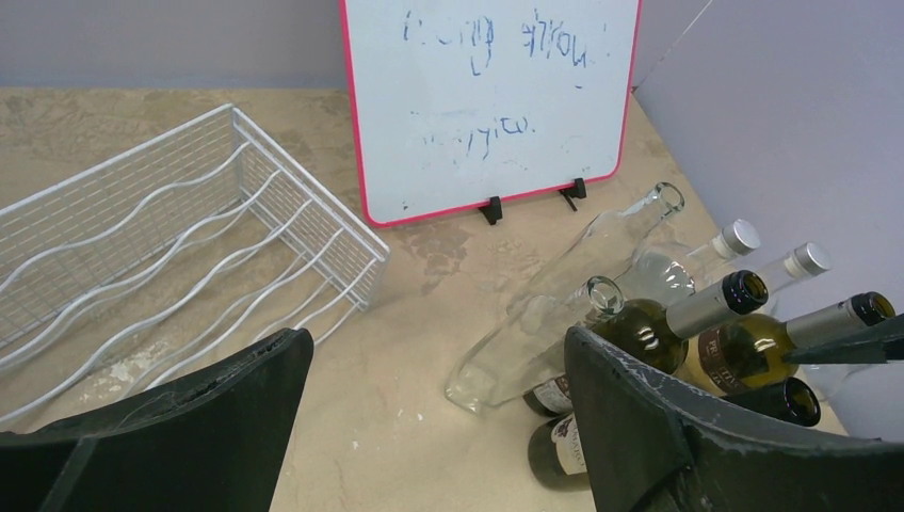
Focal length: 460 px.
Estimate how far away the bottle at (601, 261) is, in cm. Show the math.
Actual size: about 5.2 cm
Edges: (578, 236), (616, 276)
Apparent size = sqrt((616 - 578)^2 + (276 - 236)^2) = 55 px
Depth = focal length * actual size / apparent size = 460 * 5.2 / 55 = 43.5 cm
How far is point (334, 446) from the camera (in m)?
0.44
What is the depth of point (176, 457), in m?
0.08
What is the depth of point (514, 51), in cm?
55.2
